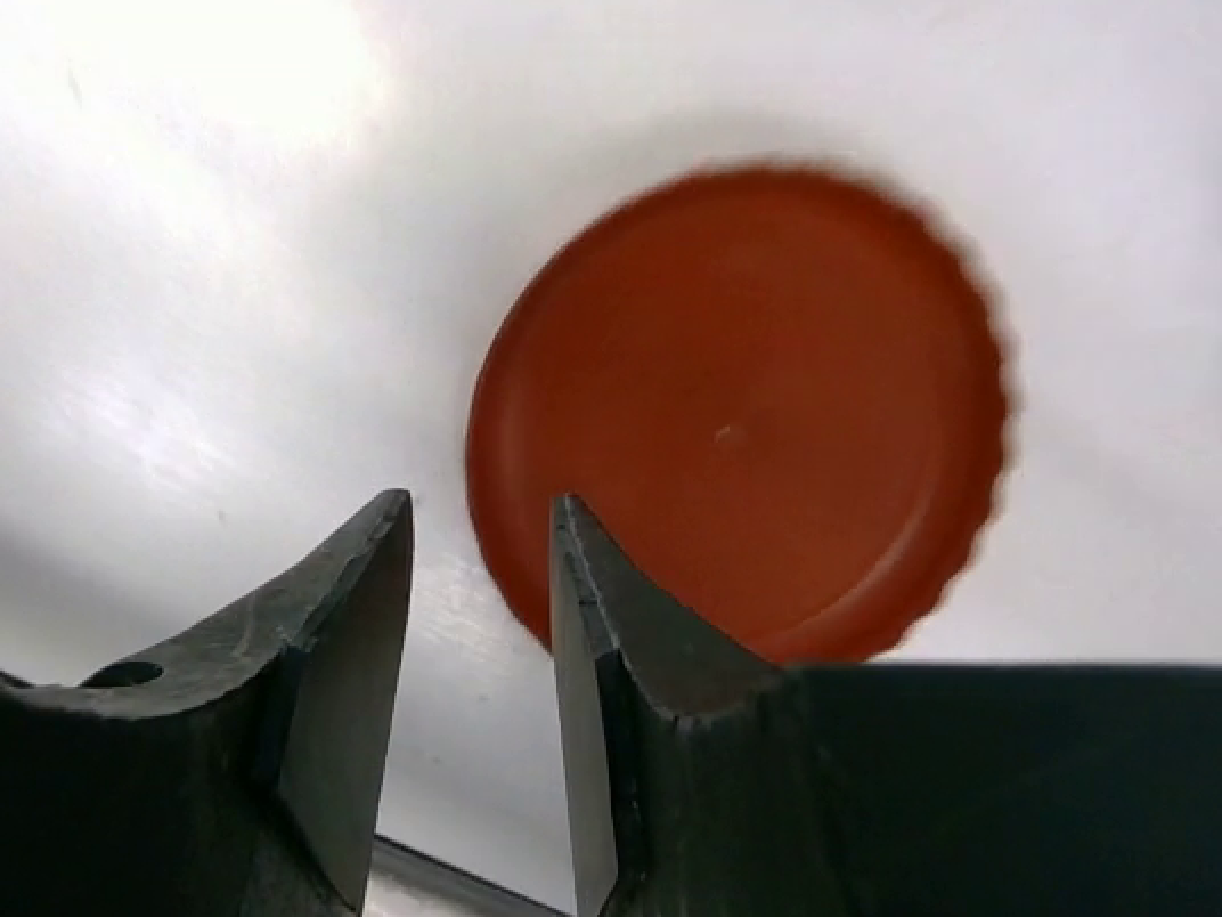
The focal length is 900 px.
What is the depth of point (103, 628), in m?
0.273
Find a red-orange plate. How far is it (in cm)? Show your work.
Position in the image: (753, 366)
Opposite edges: (475, 392), (1001, 429)
Span in pixels = √((1001 - 475)² + (429 - 392)²) = 527 px
Real span ≈ 16.9 cm
Depth = focal length × real span / span in pixels = 900 × 16.9 / 527 = 28.9 cm
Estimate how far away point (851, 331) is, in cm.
28.1
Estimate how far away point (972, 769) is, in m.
0.032
